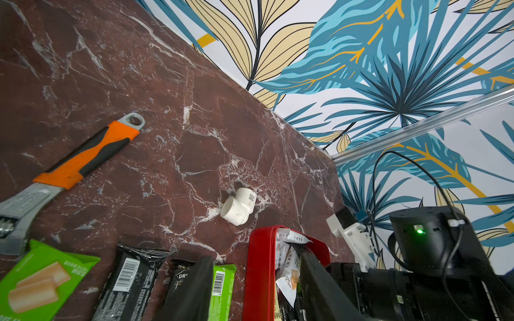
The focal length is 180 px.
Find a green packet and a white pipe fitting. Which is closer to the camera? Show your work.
Green packet: pixel (63, 270), depth: about 15.7 cm
White pipe fitting: pixel (238, 206), depth: about 28.8 cm
Compare the depths: 15.7 < 28.8
Answer: green packet
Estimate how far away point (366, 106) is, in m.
0.58
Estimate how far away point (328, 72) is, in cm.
47.0
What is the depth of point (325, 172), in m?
0.67
